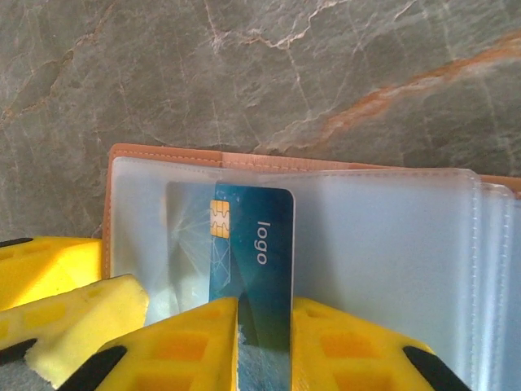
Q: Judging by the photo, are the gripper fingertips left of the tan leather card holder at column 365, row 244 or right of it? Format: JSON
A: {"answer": "left"}
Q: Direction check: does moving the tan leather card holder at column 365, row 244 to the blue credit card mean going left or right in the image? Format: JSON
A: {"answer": "left"}
